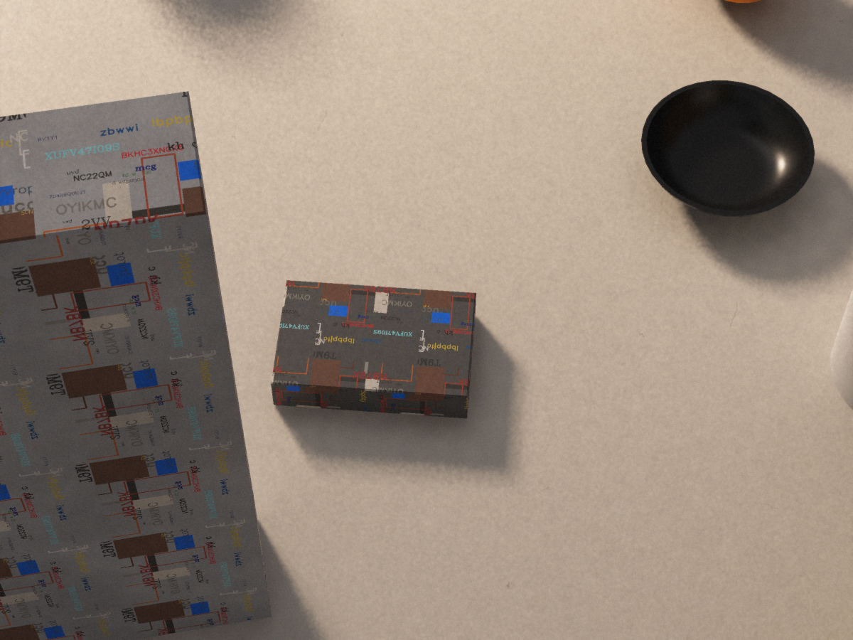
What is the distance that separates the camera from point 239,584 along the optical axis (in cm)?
84.1

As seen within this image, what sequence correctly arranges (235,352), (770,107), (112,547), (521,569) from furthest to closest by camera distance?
(770,107), (235,352), (521,569), (112,547)

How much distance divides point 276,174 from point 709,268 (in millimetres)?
245

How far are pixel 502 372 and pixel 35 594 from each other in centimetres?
27.2

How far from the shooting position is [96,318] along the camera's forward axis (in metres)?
0.647

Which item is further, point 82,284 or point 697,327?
point 697,327

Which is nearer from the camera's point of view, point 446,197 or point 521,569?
point 521,569

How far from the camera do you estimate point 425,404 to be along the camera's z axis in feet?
3.045

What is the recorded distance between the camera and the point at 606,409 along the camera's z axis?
94.0 centimetres

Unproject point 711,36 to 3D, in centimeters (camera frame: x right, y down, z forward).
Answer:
(16.9, -16.7, 108.2)

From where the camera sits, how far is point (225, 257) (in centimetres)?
99.3

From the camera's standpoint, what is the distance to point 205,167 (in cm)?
102.7

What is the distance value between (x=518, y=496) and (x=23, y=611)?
9.74 inches

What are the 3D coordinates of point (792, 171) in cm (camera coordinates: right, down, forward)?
(20.2, -8.2, 101.1)

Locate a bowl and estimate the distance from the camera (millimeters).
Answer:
(727,148), 1030 millimeters

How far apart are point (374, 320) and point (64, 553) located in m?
0.227

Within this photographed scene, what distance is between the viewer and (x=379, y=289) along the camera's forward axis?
3.133 ft

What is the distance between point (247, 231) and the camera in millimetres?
1002
